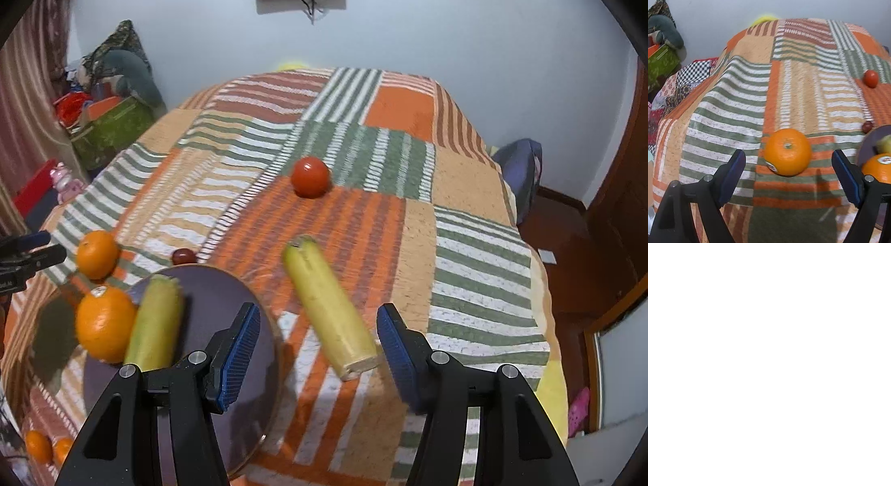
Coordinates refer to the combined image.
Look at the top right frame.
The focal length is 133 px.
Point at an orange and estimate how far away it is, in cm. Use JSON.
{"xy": [787, 151], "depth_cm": 15.3}
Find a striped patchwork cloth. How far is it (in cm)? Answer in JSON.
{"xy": [737, 114], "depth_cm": 21.6}
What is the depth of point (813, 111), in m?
0.231
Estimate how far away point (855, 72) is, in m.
0.332
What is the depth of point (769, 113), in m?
0.234
